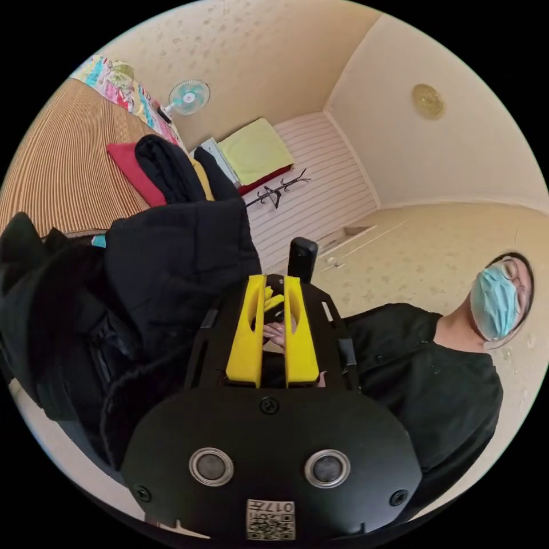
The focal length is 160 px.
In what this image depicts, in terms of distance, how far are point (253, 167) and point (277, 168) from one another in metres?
0.359

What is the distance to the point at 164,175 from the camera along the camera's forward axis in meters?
0.403

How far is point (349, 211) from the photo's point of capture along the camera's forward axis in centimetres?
266.6

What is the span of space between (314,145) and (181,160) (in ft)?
9.341

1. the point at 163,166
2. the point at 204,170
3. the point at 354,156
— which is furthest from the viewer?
the point at 354,156

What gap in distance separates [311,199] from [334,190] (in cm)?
46.2

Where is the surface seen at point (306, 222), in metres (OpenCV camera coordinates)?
(0.517, -1.007, 2.689)

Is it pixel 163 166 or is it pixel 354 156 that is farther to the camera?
pixel 354 156

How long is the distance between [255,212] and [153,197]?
2323 mm

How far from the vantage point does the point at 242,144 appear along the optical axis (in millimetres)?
1894

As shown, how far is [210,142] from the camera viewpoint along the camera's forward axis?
1708mm

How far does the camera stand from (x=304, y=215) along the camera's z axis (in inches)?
103.92

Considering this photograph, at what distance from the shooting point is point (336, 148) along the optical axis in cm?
225.8

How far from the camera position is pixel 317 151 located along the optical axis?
7.411ft

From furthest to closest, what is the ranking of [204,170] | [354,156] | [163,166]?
1. [354,156]
2. [204,170]
3. [163,166]

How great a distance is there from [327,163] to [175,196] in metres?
2.876

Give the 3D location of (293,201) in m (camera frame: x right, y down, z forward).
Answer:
(0.280, -1.336, 2.546)

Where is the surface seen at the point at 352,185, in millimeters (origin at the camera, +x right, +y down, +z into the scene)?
(1397, -1758, 2509)

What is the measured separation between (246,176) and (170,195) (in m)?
2.072

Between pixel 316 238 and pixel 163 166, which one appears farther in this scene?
pixel 316 238

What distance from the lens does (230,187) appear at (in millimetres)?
751

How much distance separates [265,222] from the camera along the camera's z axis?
2.646 metres

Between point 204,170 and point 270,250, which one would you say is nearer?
point 204,170
